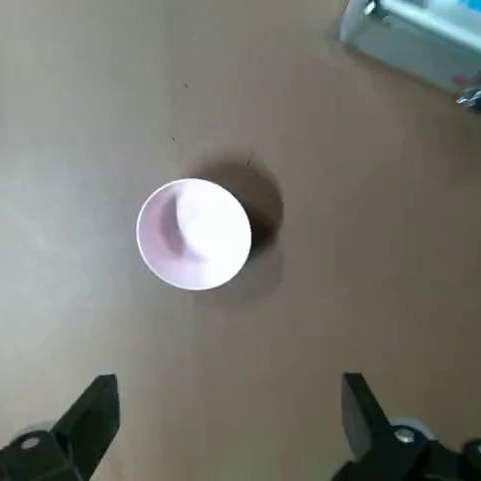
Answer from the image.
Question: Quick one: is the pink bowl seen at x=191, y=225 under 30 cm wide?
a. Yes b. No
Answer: a. Yes

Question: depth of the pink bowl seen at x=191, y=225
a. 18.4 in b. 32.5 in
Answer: a. 18.4 in

